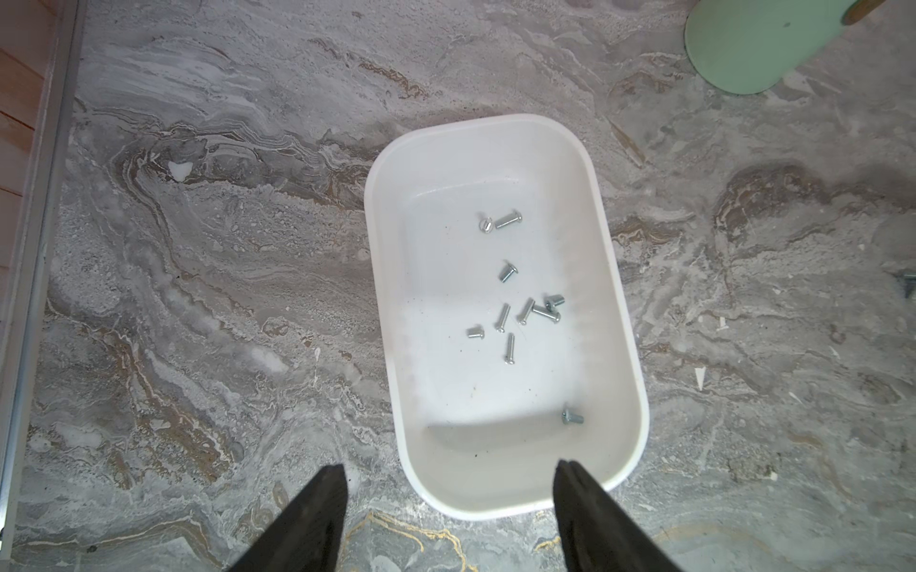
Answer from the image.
How far left/right must the TCP travel to sit in line with the shallow white plastic storage box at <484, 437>?
Estimate: 2.8 cm to the right.

Do we move right or left to line up with the tiny silvery-grey metal screw at <529, 304>?
Right, that's it.

What is the forward (approach-axis) distance from the jaw tips to the tiny silvery-grey metal screw at <529, 304>?
17.3 cm forward.

